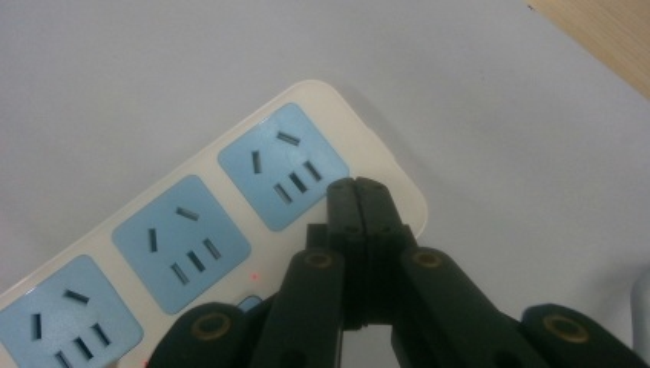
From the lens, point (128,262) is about 10.7 cm away.
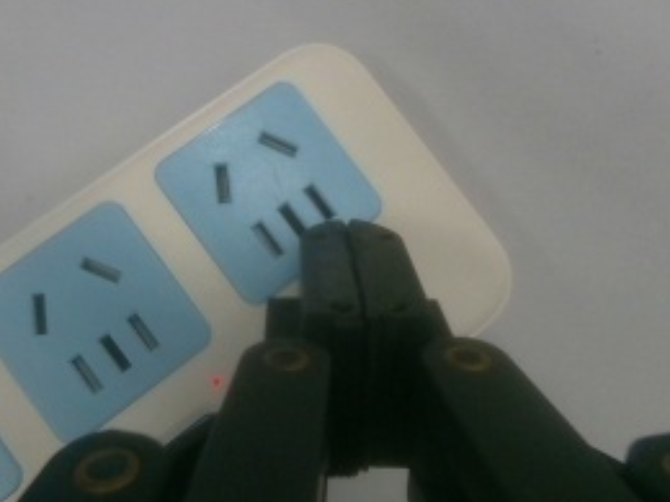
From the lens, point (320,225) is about 11.3 cm away.
